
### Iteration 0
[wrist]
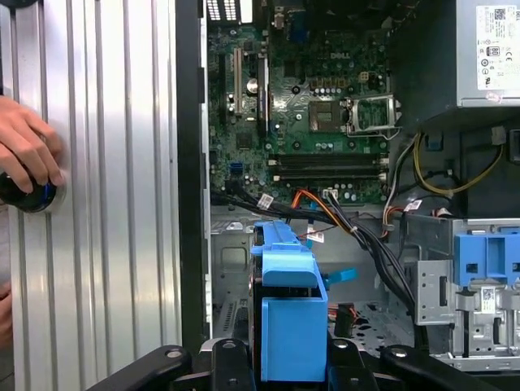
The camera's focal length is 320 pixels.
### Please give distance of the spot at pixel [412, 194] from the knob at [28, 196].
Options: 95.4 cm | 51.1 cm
51.1 cm

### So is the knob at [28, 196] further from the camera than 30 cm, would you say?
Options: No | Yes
Yes

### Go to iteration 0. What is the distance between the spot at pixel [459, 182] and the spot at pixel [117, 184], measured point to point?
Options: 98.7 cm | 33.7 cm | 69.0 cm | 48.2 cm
48.2 cm


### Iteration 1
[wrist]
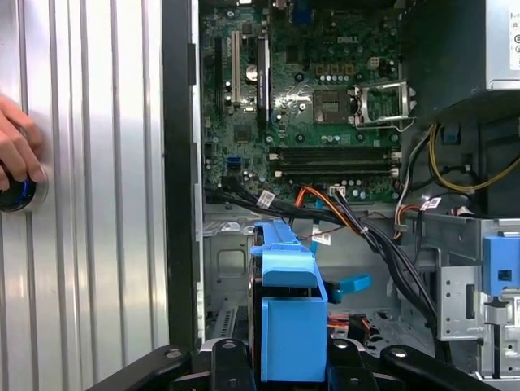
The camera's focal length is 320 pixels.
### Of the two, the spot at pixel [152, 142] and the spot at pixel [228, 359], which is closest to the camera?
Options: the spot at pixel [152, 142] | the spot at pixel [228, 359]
the spot at pixel [228, 359]

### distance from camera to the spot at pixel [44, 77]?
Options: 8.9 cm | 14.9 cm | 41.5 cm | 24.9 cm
41.5 cm

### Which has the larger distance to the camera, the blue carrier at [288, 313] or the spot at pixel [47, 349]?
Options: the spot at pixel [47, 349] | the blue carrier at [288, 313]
the spot at pixel [47, 349]

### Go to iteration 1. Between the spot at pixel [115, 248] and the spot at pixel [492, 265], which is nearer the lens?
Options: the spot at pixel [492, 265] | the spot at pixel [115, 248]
the spot at pixel [492, 265]

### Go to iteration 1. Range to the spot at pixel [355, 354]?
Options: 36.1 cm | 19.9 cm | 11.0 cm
11.0 cm

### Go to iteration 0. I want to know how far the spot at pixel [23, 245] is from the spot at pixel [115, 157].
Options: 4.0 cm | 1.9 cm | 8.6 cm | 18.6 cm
18.6 cm

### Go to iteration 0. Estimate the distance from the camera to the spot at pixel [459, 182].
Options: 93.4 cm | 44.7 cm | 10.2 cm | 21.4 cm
44.7 cm

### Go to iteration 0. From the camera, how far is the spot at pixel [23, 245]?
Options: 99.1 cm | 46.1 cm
46.1 cm

